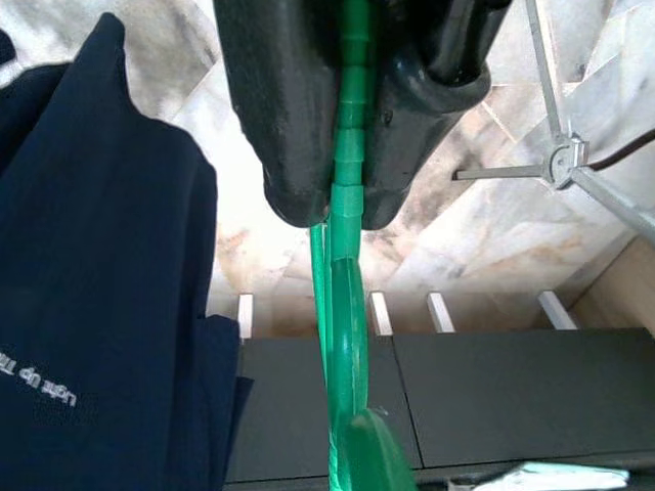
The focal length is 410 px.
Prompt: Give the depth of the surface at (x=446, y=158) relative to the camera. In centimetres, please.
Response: It's roughly 96.3 cm from the lens.

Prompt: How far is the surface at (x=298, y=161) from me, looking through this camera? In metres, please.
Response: About 0.067 m.

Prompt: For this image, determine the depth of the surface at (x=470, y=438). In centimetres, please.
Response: Around 91.2 cm.

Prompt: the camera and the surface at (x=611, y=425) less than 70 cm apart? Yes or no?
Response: no

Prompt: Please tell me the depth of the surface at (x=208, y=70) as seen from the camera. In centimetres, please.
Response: Roughly 76.9 cm from the viewpoint.

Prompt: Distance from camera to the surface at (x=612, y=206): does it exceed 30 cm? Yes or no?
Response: yes

